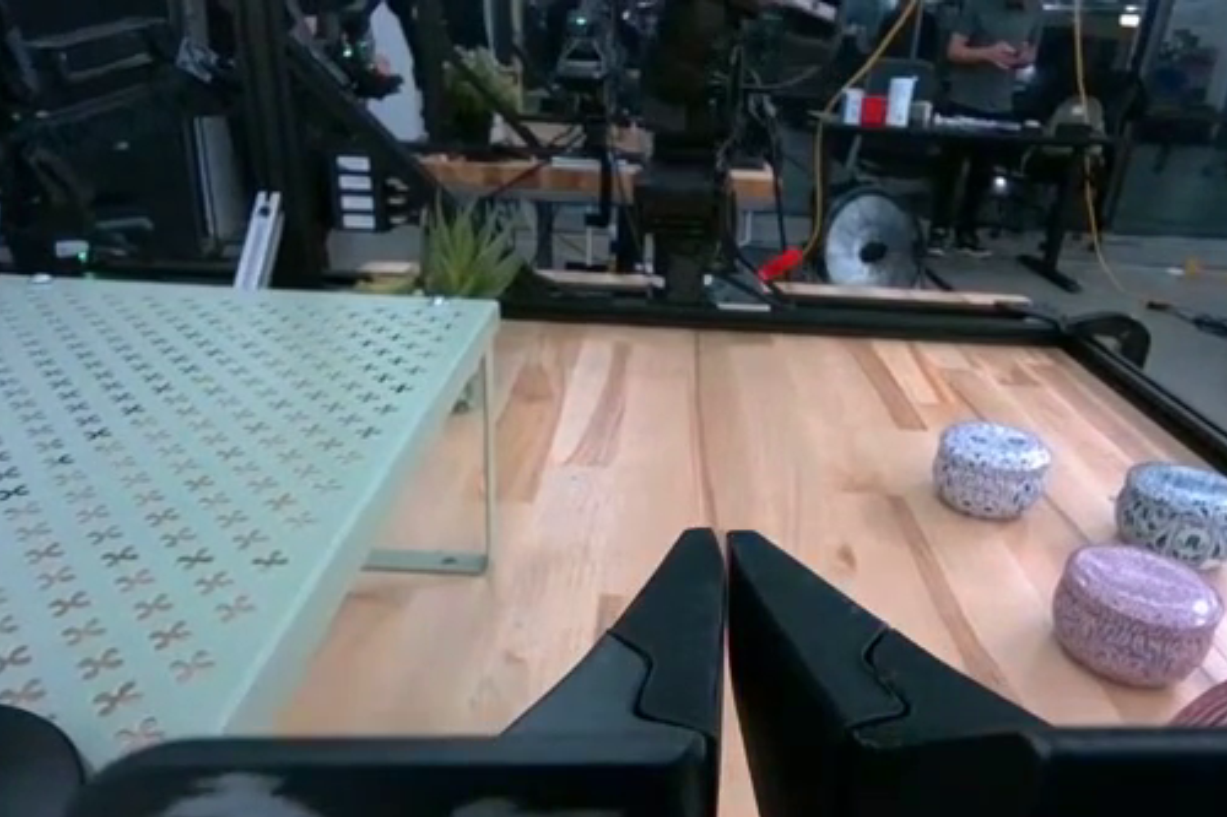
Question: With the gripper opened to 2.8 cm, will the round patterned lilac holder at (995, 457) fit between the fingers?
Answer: nope

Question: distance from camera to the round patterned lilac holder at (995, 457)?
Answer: The z-distance from the camera to the round patterned lilac holder at (995, 457) is 0.455 m.

